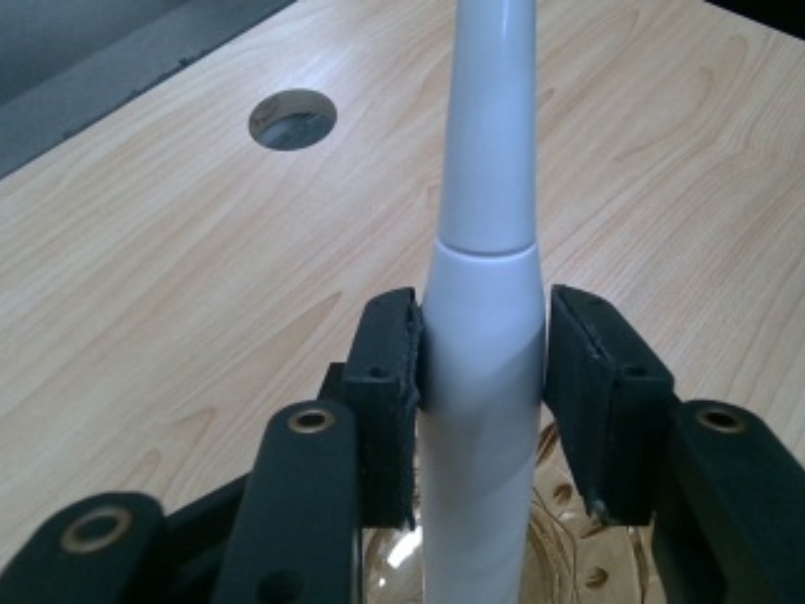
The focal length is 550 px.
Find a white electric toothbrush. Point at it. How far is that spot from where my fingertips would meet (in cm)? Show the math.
Where the fingertips would meet: pixel (474, 338), depth ≈ 11.4 cm
White electric toothbrush: pixel (484, 308), depth ≈ 8.8 cm
Ahead = object depth − fingertip depth = 8.8 − 11.4 = -2.6 cm
Right of the fingertips ≈ -0.1 cm
Down from the fingertips ≈ -0.7 cm
Distance = √(ahead² + right² + down²) = √((-2.6)² + (-0.1)² + (-0.7)²) = 2.7 cm
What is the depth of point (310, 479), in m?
0.060
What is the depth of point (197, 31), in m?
1.299
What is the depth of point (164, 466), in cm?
21.0
